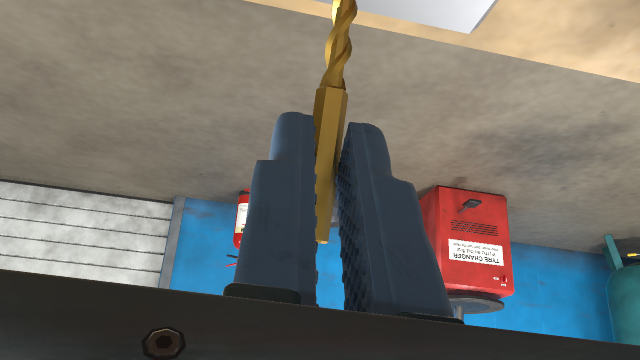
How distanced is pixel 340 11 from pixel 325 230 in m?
0.07

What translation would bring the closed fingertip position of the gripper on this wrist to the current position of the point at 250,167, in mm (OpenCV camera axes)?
(-415, -65, 2896)

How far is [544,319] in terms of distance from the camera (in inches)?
151.37

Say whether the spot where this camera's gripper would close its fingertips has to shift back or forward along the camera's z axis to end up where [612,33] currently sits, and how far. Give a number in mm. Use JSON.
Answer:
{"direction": "forward", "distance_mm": 382}

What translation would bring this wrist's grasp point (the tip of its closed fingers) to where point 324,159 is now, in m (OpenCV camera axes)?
(0.000, 0.004, -0.003)

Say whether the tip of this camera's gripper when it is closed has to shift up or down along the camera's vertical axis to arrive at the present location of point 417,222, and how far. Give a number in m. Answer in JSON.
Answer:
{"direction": "down", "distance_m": 0.019}

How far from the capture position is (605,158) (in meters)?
2.66

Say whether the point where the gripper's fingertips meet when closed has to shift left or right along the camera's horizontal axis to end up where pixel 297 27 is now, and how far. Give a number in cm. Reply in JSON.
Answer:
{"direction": "left", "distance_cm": 8.4}

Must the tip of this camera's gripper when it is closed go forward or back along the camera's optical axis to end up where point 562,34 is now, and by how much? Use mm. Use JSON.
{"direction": "forward", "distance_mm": 389}

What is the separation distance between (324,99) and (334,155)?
1.7 cm

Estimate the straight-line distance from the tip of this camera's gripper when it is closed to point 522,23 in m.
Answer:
0.46

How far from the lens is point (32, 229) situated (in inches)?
133.42

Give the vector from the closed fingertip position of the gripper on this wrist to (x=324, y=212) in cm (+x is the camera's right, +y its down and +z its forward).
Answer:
(0.0, 1.9, -0.4)

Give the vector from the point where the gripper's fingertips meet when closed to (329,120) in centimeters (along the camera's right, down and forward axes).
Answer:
(0.1, -0.8, -0.1)

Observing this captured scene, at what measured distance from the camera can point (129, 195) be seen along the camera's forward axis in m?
3.62

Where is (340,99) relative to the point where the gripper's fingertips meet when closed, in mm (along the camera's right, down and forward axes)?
(5, -14, 0)

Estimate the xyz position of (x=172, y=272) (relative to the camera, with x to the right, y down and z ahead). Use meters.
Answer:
(-0.971, 0.609, 3.369)

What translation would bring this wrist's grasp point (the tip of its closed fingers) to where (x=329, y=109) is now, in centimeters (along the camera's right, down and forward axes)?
(0.1, -1.1, -0.1)

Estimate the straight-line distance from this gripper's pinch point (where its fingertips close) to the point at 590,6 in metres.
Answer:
0.47
